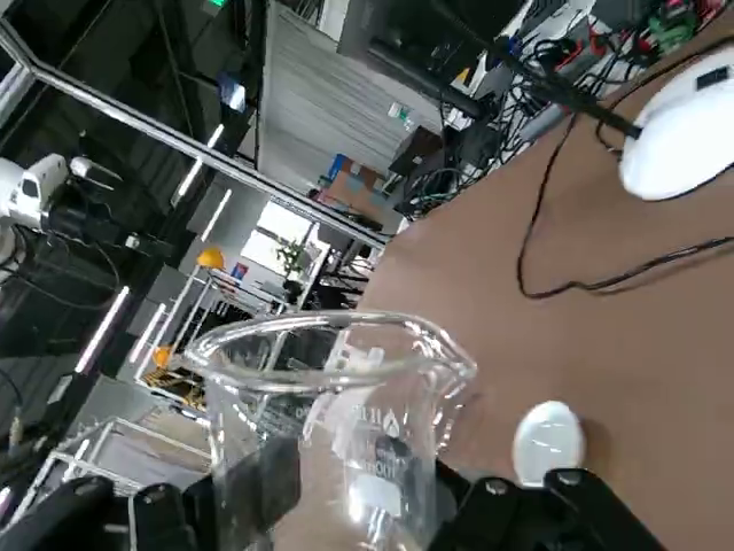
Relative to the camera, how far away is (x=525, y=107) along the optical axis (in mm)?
748

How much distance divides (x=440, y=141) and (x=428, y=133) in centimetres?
4.8

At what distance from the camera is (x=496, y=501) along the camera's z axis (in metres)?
0.10

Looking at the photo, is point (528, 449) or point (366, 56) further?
point (366, 56)

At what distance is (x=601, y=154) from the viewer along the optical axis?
0.51 meters

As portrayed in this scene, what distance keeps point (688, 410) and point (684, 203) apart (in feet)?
0.57

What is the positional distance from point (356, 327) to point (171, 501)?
0.246ft

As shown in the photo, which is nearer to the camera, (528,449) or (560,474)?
(560,474)

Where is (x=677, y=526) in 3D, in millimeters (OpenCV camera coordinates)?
(176, 142, 252)

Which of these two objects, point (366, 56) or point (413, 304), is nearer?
point (413, 304)

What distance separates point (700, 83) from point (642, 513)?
327 millimetres

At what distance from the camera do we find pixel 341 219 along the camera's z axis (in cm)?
140.0

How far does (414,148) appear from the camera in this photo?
125.1cm

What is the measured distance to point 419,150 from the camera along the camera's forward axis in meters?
1.24

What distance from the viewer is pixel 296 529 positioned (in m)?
0.10

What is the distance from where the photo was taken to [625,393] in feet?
1.07

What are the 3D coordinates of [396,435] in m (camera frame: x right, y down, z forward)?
(0.006, 0.037, 0.104)

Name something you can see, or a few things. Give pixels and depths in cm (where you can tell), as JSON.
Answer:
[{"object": "little white cap", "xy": [548, 439], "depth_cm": 34.5}, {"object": "clear glass beaker", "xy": [335, 428]}]
